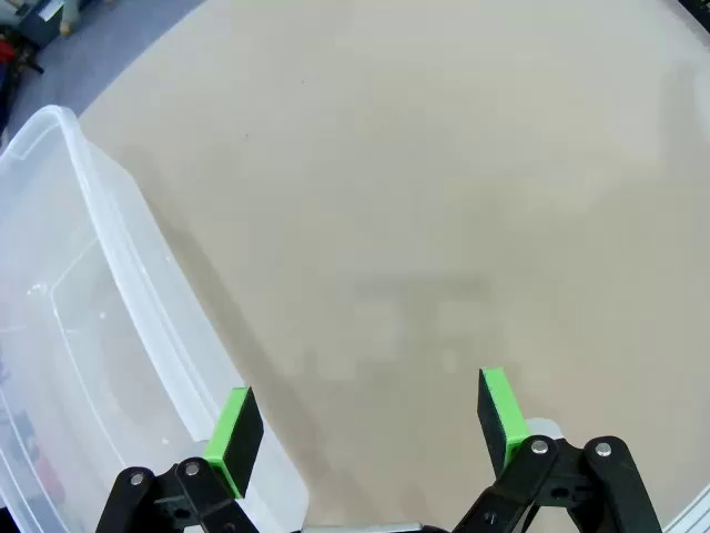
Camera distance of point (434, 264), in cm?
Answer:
24.7
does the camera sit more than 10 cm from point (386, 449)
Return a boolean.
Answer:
true
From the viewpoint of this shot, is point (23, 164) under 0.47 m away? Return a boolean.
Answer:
true
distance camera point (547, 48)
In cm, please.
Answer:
24.9
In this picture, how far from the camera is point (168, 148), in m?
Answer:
0.291
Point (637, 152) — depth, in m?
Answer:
0.231
